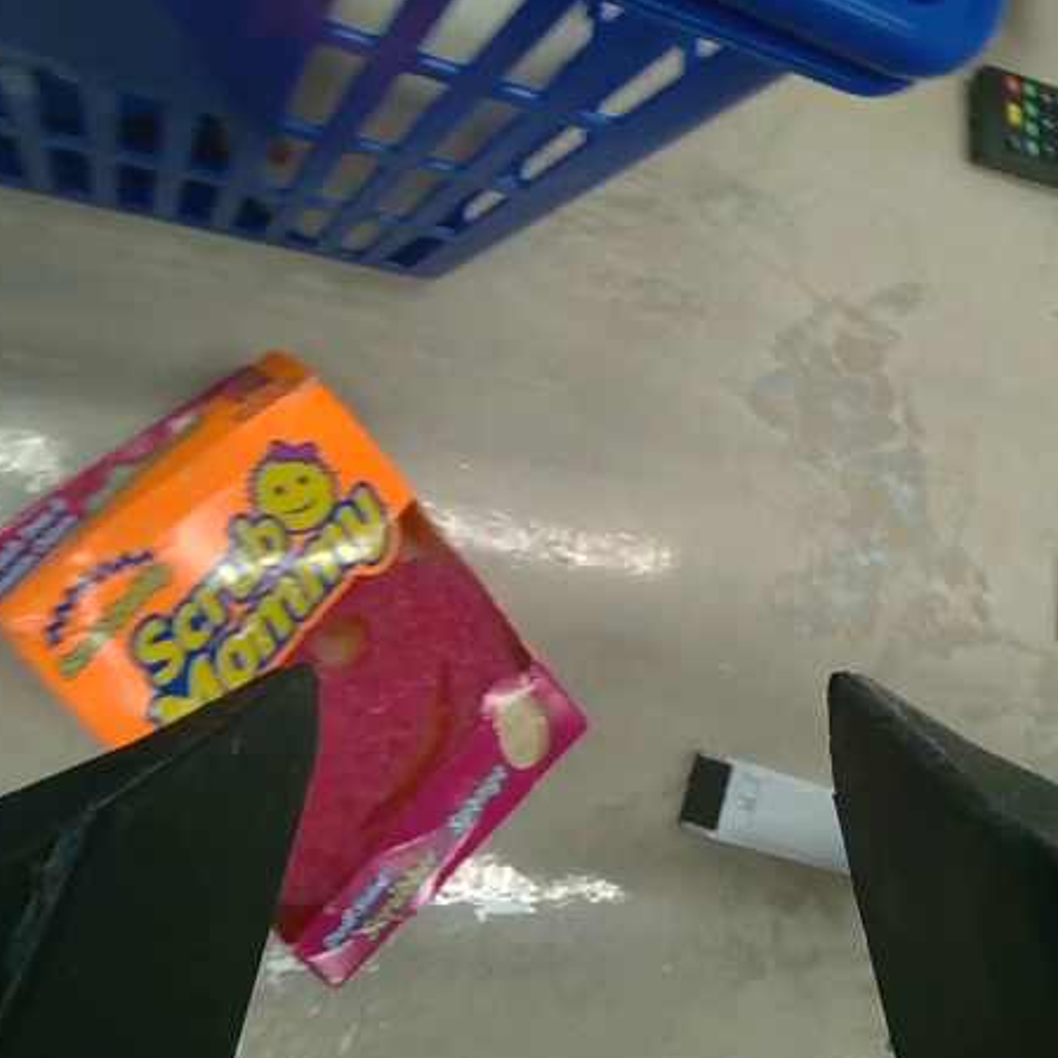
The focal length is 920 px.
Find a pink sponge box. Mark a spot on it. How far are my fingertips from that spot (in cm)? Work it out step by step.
Where the fingertips would meet: at (569, 687), depth ≈ 14.8 cm
Pink sponge box: at (246, 538), depth ≈ 23.9 cm
Forward = object depth − fingertip depth = 23.9 − 14.8 = 9.1 cm
Right of the fingertips ≈ -9.0 cm
Down from the fingertips ≈ -2.4 cm
Total distance = √(forward² + right² + down²) = √(9.1² + (-9.0)² + (-2.4)²) = 13.0 cm
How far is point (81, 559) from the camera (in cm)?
21.8
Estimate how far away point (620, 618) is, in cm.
33.8
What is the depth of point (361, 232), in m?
0.270
